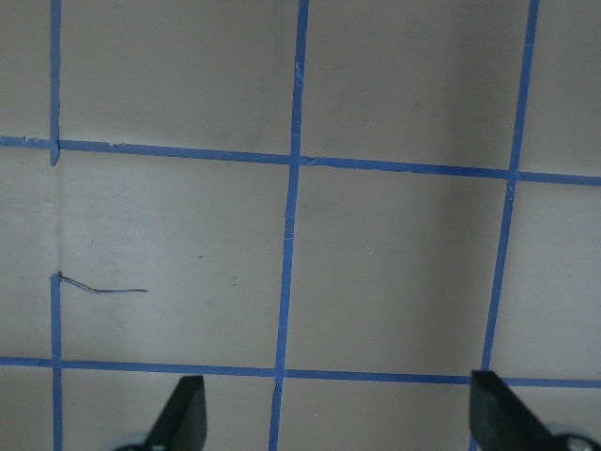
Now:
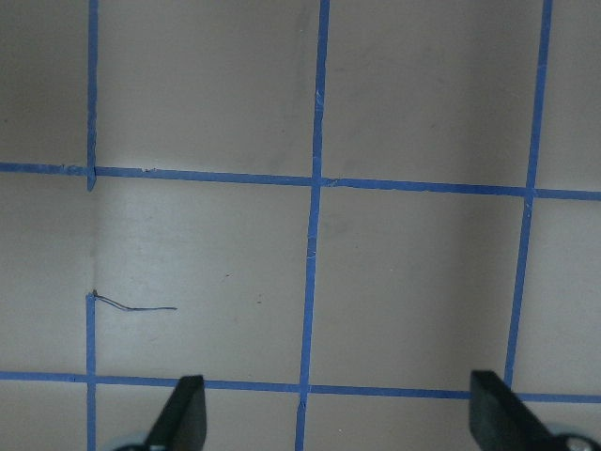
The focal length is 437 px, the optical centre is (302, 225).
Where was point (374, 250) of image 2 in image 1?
[353, 232]
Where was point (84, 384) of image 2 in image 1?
[50, 369]
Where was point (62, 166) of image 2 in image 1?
[23, 138]
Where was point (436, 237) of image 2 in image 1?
[417, 219]
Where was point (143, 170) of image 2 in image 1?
[111, 144]
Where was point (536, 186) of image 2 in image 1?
[520, 169]
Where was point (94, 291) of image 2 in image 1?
[59, 272]
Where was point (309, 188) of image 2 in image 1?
[287, 166]
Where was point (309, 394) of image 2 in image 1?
[285, 378]
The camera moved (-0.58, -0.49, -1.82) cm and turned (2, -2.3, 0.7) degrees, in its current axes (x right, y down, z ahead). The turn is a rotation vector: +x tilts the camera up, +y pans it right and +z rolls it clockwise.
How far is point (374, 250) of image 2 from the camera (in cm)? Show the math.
In image 1: (353, 232)
Lens distortion: small
Corrected for the turn = (353, 232) rotated by (-2, 2.3, -0.7) degrees = (371, 247)
Disparity in x = 371 - 374 = -3 px, too small to triangulate
Estimated depth ~ 49.5 cm
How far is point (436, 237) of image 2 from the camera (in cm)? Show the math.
In image 1: (417, 219)
Lens distortion: small
Corrected for the turn = (417, 219) rotated by (-2, 2.3, -0.7) degrees = (436, 233)
Disparity in y = 233 - 237 = -4 px, too small to triangulate
Estimated depth ~ 49.4 cm
